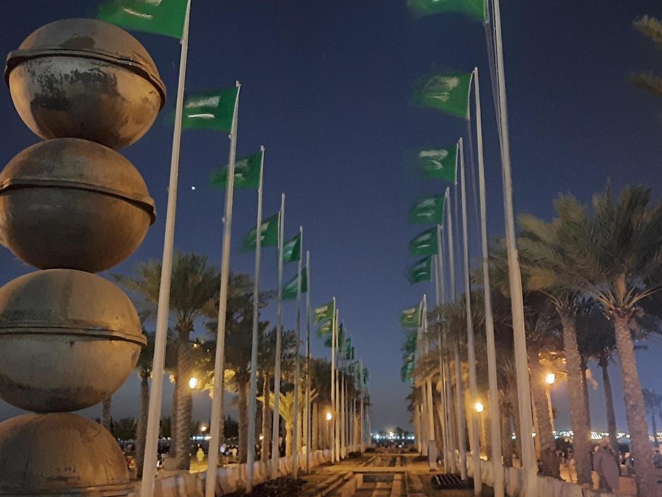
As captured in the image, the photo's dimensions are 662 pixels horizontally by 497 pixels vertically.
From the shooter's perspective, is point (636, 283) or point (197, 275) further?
point (197, 275)

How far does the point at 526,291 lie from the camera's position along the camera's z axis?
24.7 metres

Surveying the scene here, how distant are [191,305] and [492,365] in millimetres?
14711

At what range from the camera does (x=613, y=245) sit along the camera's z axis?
1888cm

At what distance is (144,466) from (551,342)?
23.0 metres

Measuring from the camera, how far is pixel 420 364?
117 ft

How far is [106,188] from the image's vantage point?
3874 mm

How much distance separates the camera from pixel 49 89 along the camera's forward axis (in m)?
4.02

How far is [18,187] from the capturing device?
3804 millimetres

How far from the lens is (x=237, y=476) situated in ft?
76.2

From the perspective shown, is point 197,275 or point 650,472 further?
point 197,275

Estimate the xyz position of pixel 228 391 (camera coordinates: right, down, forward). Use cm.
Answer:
(-781, 1087, 4967)

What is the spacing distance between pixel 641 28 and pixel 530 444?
8.73 meters

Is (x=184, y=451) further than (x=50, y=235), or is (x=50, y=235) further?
(x=184, y=451)

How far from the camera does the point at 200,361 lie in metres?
36.0

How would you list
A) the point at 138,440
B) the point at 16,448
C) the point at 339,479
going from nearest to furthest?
the point at 16,448 < the point at 339,479 < the point at 138,440

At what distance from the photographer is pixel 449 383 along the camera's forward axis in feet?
103

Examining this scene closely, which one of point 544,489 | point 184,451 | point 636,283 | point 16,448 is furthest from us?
point 184,451

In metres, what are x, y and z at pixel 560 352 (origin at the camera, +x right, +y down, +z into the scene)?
(11.63, 5.27, 33.01)

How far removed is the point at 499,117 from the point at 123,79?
11274mm

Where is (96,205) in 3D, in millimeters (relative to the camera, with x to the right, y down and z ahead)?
(-1389, -252, 3861)

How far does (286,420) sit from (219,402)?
51.0 metres

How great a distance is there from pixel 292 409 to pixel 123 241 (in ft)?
199
